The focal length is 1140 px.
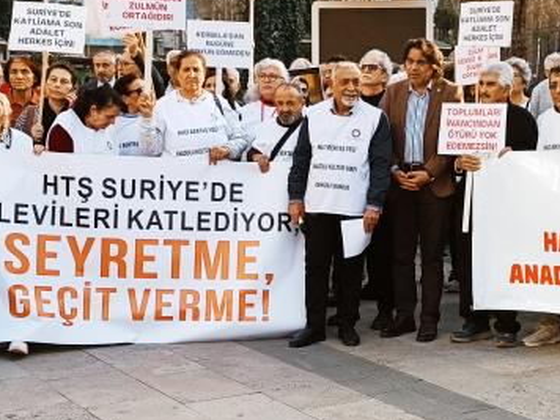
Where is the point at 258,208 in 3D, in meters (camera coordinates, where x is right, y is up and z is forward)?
(-0.14, 0.01, 7.88)

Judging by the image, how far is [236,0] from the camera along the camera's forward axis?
43071 millimetres

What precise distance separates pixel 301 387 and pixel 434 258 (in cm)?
178

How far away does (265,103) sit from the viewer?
29.1 feet

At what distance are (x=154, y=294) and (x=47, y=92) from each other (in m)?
2.08

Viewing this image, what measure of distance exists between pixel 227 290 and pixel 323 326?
2.28 feet

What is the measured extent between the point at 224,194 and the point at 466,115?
5.67ft

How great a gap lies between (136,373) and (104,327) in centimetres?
82

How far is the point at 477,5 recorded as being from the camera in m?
8.41

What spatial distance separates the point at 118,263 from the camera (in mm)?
7707

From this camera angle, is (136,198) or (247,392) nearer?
(247,392)

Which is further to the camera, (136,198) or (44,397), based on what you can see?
(136,198)

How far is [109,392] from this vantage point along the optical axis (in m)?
6.50

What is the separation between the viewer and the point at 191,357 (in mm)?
7298

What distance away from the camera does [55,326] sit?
298 inches

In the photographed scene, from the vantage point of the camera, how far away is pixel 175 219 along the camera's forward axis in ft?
25.4

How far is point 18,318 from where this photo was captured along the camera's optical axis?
752cm

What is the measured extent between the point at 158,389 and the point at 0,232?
1.75 metres

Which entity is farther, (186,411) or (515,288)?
(515,288)

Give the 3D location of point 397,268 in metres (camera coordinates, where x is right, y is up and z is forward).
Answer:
(0.83, -0.41, 8.05)

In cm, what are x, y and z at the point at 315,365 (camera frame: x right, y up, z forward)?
(22, -97, 710)
